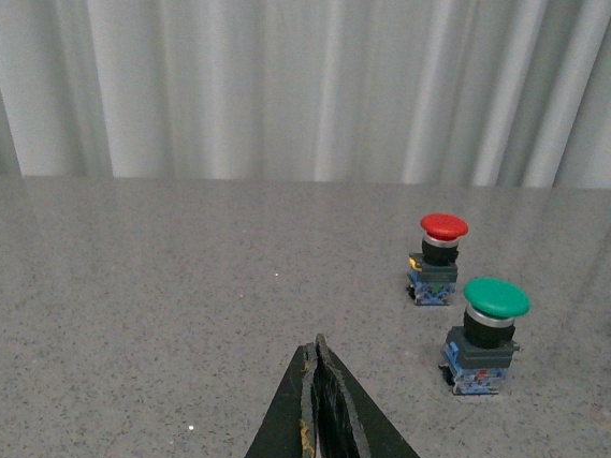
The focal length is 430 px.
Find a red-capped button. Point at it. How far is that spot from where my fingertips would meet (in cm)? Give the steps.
Where the fingertips would meet: at (310, 341), depth ≈ 10.2 cm
Red-capped button: at (447, 227), depth ≈ 35.3 cm
Forward = object depth - fingertip depth = 35.3 - 10.2 = 25.1 cm
Right of the fingertips ≈ 13.9 cm
Down from the fingertips ≈ -4.8 cm
Distance = sqrt(forward^2 + right^2 + down^2) = sqrt(25.1^2 + 13.9^2 + (-4.8)^2) = 29.1 cm
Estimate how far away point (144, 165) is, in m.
0.693
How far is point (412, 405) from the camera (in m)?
0.283
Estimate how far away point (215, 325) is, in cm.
35.7
